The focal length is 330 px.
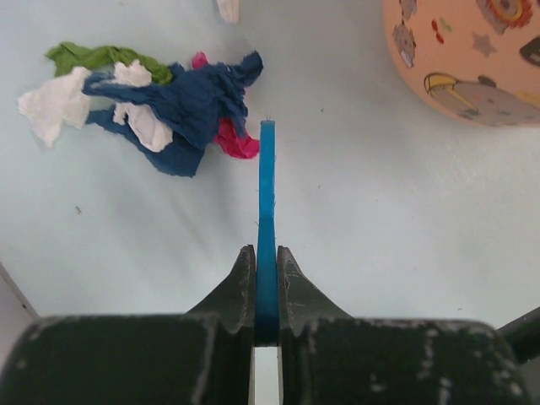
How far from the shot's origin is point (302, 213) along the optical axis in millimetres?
318

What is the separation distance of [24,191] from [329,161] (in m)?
0.305

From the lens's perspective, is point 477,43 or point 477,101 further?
point 477,101

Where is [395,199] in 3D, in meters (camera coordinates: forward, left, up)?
(0.312, -0.116, 0.005)

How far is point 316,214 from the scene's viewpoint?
1.042ft

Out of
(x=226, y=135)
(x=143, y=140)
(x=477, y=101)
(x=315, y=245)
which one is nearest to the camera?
(x=477, y=101)

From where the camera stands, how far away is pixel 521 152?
302mm

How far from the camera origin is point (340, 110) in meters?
0.305

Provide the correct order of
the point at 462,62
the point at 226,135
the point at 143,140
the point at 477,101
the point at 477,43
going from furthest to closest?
the point at 226,135, the point at 143,140, the point at 477,101, the point at 462,62, the point at 477,43

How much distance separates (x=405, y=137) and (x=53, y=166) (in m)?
0.342

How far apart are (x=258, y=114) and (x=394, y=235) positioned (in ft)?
0.570

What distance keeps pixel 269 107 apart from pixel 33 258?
0.937 feet

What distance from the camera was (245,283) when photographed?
0.098 metres

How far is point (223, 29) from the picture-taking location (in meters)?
0.301

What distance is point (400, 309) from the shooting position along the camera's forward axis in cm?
32.6

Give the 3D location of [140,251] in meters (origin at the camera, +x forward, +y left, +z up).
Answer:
(0.330, 0.133, -0.047)

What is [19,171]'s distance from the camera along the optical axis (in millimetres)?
326

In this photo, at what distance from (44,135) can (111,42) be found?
0.350 feet

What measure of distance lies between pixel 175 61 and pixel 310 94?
0.129m

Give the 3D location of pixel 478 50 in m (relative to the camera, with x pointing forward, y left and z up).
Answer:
(0.173, -0.109, 0.082)

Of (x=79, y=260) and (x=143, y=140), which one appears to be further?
(x=79, y=260)

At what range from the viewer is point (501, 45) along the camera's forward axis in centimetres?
15.8

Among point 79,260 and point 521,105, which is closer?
point 521,105
